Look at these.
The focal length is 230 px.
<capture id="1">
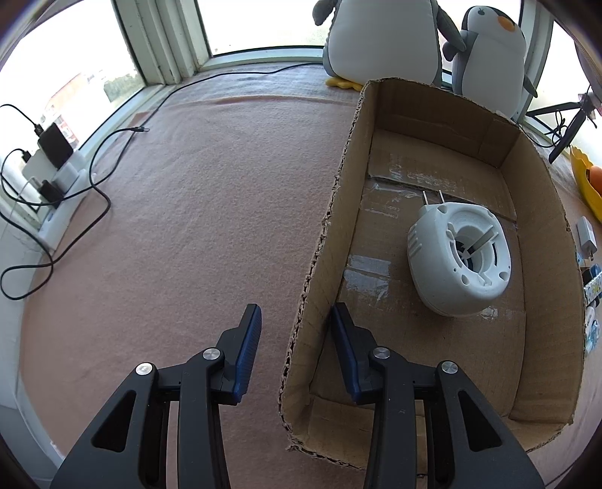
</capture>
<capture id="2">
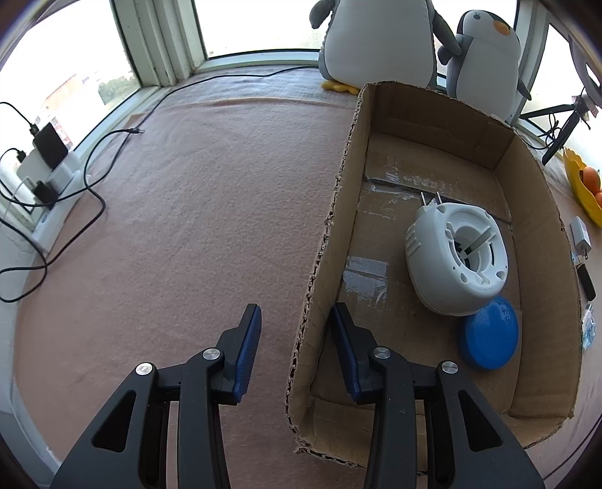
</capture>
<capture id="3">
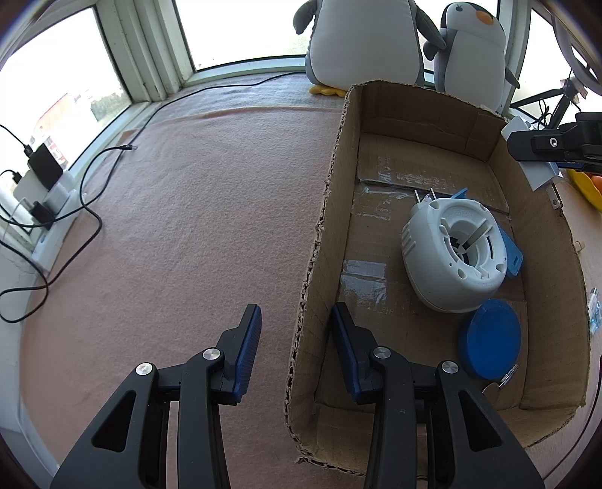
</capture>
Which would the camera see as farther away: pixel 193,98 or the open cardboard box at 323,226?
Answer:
pixel 193,98
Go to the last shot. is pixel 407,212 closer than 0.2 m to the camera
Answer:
yes
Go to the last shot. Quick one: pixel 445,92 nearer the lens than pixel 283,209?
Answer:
no
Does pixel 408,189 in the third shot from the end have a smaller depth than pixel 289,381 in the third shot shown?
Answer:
no
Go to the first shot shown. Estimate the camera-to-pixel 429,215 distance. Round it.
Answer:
0.10 m
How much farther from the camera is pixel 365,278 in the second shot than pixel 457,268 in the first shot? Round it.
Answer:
0.06 m
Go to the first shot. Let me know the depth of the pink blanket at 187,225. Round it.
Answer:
0.17 m
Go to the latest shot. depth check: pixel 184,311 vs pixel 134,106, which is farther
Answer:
pixel 134,106
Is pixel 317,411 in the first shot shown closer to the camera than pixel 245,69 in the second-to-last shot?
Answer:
yes
